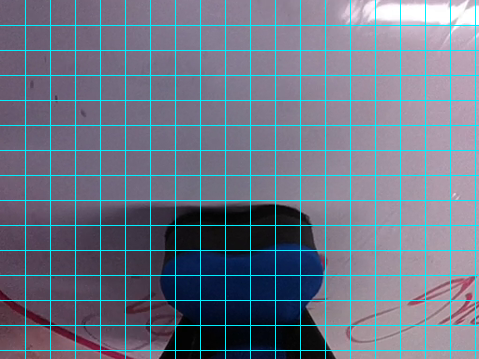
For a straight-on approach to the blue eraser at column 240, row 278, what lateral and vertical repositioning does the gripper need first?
Left 1 mm, then up 30 mm.
